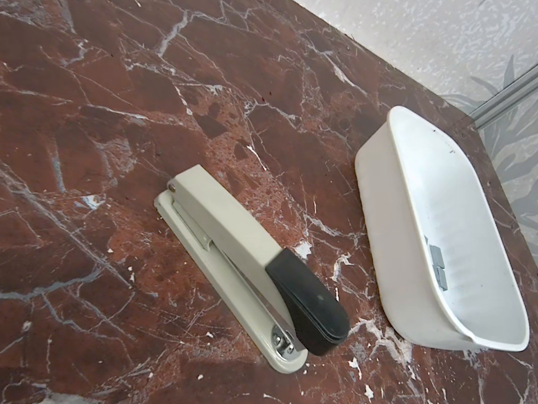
larger camera distance the large stapler near (288, 311) or the white tub: white tub
the large stapler near (288, 311) est. width (meters): 0.055
true distance the large stapler near (288, 311) to the white tub near (438, 188) (meters): 0.340
the large stapler near (288, 311) max extent (meters): 0.142
